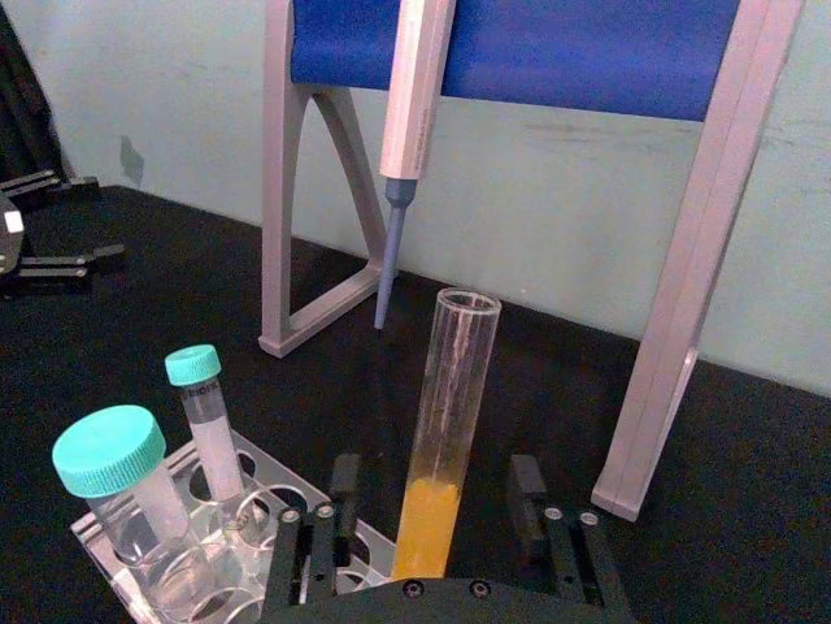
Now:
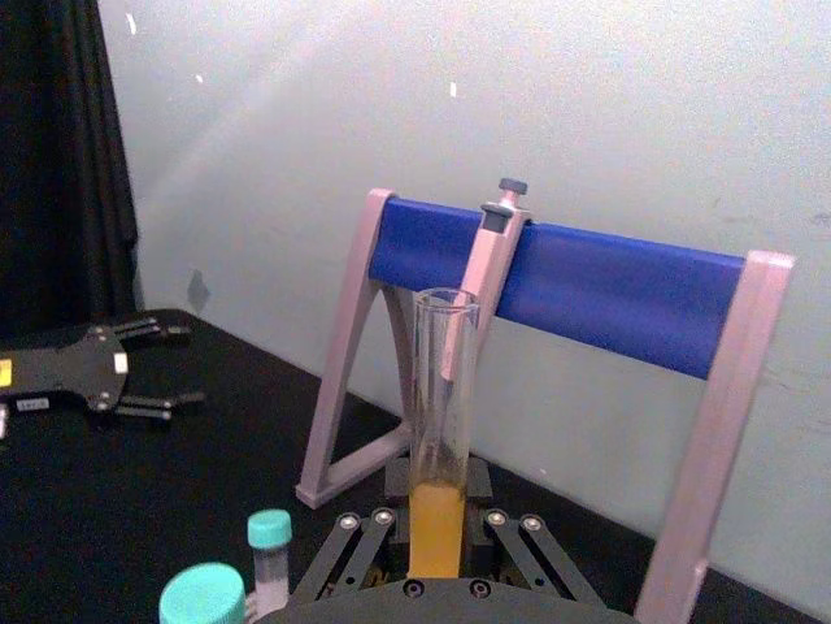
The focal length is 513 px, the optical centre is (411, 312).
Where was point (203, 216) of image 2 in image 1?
[109, 64]
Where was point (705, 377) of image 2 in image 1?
[702, 117]
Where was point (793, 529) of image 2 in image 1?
[788, 306]
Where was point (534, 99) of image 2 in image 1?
out of view
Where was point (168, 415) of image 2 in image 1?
[83, 272]
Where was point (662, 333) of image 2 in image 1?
[648, 71]
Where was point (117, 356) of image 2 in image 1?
[8, 215]
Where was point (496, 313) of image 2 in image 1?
[442, 93]
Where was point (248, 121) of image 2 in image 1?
out of view
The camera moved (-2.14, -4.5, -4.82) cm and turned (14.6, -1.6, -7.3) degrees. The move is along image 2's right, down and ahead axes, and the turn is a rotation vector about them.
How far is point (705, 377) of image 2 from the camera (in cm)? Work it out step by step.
In image 1: (702, 117)
Lens distortion: small
With the camera's turn undone = (702, 117) rotated by (-14.6, 1.6, 7.3) degrees = (719, 291)
Disparity in y = 291 − 377 = -86 px
Pixels from centre = 291 − 312 = -21 px
Depth = (focal length × move down − pixels from centre × move ahead) ÷ disparity = (513 × (-4.5) − (-21) × (-4.82)) ÷ (-86) = (-2308.5 − 101.22) ÷ (-86) = -2409.72 ÷ (-86) = 28.0 cm
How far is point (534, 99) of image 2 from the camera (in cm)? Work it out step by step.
In image 1: out of view, so can't triangulate
Depth by eye ≈ 43.1 cm
